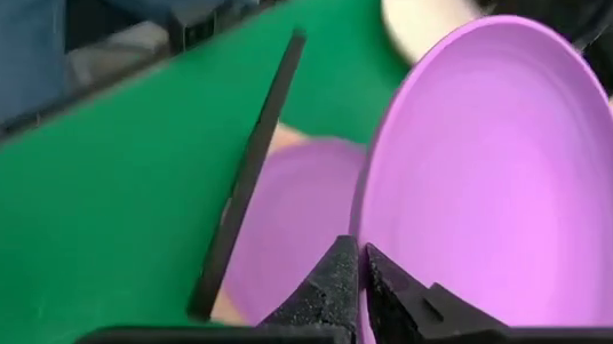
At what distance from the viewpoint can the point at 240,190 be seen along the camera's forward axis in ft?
0.688

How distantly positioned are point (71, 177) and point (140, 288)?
119mm

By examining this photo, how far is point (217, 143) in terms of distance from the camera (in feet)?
1.303

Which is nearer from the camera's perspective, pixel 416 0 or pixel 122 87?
pixel 122 87

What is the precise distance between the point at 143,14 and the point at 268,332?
0.792m

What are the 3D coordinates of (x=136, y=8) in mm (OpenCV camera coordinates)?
(-311, -299, 695)

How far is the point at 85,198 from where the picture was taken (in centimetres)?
33.9

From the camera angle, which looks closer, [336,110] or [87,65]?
[336,110]

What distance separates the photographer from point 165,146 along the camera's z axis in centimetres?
37.8

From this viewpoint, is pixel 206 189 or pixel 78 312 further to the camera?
pixel 206 189

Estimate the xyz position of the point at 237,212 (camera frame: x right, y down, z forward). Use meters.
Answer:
(-0.038, 0.022, 0.205)

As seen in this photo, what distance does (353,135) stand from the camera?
456 millimetres

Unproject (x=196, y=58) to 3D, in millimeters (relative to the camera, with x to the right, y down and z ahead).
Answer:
(-123, -126, 422)

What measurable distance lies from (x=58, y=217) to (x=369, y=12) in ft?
1.502

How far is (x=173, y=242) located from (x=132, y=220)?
43mm

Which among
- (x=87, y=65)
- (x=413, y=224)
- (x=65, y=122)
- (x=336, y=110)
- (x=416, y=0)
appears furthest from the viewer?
(x=87, y=65)

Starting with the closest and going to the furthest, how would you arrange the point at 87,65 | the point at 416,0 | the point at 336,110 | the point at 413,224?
the point at 413,224, the point at 336,110, the point at 416,0, the point at 87,65

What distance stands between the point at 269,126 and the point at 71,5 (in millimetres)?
679

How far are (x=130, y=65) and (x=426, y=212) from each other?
369 millimetres

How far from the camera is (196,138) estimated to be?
39.1cm

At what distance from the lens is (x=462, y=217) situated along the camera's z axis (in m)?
0.155

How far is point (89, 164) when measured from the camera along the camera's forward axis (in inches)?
13.76

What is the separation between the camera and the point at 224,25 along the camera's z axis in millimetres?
445
